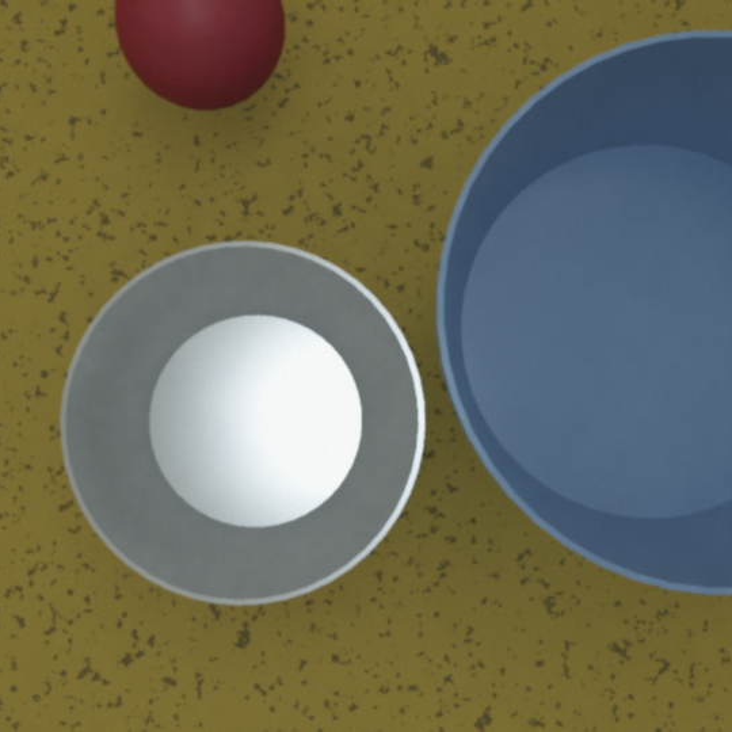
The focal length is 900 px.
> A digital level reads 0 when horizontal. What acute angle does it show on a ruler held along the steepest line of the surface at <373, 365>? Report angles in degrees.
59
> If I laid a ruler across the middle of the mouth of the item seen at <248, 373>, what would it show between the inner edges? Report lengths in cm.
11.3
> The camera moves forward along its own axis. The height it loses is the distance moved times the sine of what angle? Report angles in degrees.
87
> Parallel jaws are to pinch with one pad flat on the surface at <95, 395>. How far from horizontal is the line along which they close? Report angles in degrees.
29
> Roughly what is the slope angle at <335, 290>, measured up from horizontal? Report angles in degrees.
62
